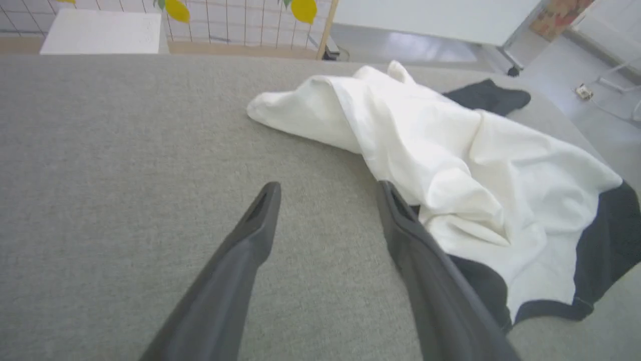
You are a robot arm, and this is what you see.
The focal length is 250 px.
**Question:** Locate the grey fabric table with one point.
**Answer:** column 124, row 150

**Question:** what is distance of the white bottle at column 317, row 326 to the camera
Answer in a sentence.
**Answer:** This photo doesn't show any white bottle.

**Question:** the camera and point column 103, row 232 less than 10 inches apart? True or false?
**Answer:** True.

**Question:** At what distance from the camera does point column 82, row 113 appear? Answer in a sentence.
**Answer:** From the lens, point column 82, row 113 is about 7.5 inches away.

